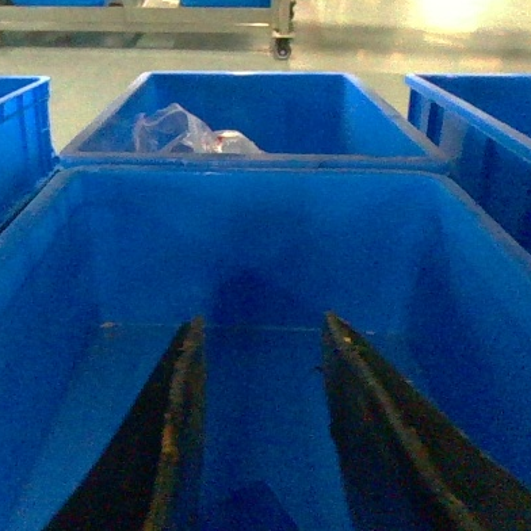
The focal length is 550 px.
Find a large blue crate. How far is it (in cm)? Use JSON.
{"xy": [340, 138], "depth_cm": 86.3}
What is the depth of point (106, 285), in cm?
50.1
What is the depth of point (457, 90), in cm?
86.2
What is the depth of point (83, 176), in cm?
46.2
